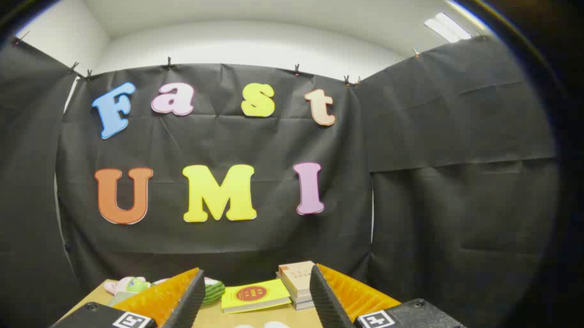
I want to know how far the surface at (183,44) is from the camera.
116.5 cm

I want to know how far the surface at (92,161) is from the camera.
75.0 cm

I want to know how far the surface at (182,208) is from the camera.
88.2 cm

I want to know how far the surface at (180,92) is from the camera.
103.3 cm

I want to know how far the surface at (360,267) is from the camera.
112.5 cm

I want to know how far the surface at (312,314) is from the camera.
58.4 cm

